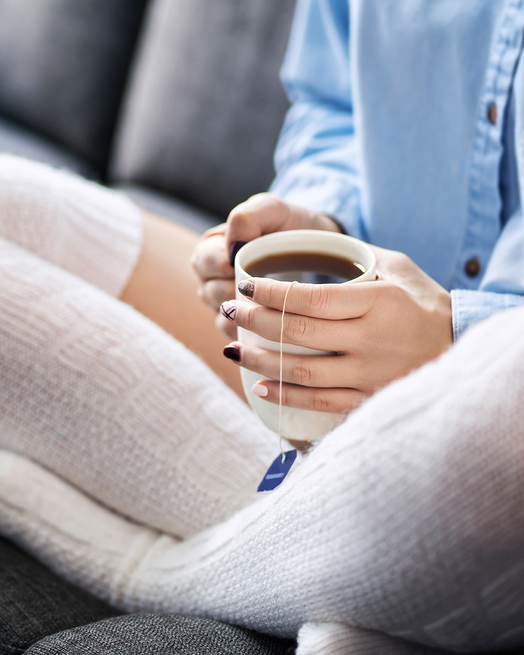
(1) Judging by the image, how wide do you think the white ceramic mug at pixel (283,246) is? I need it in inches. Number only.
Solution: 3.3
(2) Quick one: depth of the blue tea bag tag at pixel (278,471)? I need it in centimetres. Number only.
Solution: 43.0
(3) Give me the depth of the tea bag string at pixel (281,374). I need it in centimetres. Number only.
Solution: 40.2
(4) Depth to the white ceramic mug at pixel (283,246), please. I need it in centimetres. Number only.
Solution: 43.4
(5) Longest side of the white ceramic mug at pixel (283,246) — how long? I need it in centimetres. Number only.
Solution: 12.6
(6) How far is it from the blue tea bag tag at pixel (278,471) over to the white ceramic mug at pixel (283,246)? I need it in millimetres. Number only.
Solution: 138
